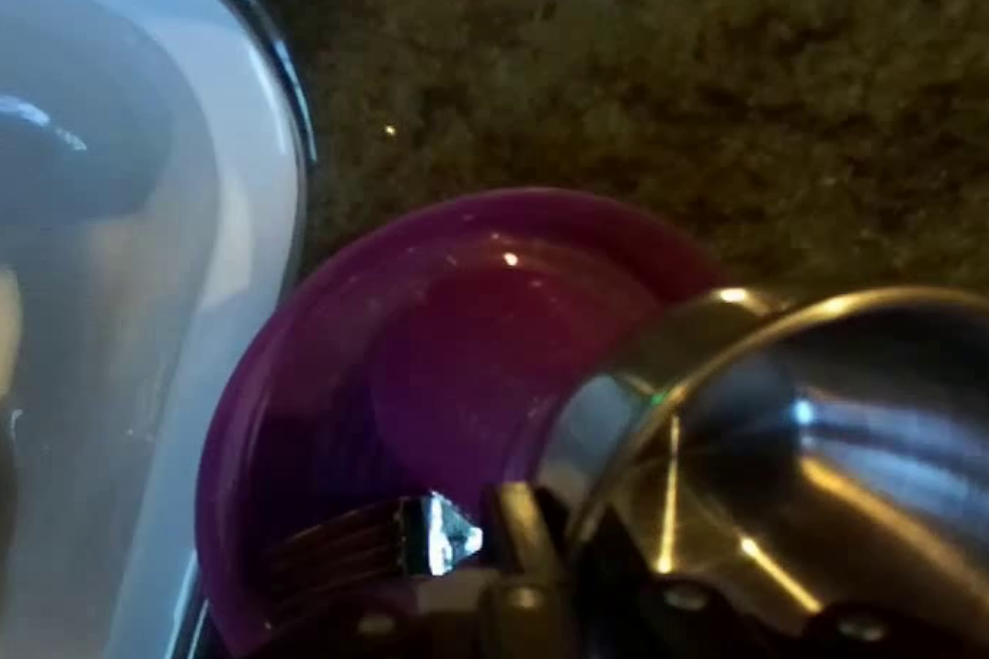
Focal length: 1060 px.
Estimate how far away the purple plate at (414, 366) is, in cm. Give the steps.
Actual span: about 15.5 cm
Opposite edges: (199, 553), (631, 207)
Span in pixels = sqrt((631 - 199)^2 + (553 - 207)^2) = 553 px
Distance = focal length * actual span / span in pixels = 1060 * 15.5 / 553 = 29.7 cm
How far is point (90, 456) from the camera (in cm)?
50.9
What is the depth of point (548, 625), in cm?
12.3
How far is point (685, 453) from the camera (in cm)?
19.8
